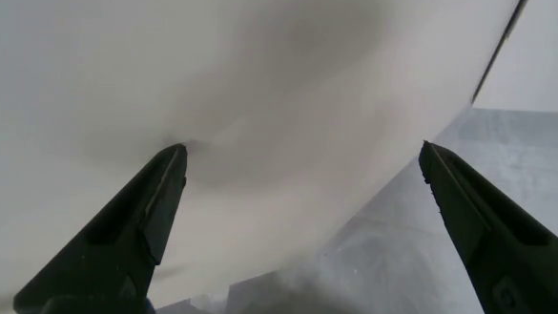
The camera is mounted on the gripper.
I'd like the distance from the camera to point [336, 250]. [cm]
From the lens, point [336, 250] is about 65.9 centimeters away.

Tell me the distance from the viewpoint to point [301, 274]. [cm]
The z-distance from the camera to point [301, 274] is 68.1 centimeters.

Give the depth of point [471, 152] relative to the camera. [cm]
The depth of point [471, 152] is 59.7 centimeters.

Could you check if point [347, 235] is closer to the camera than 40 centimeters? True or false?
False.

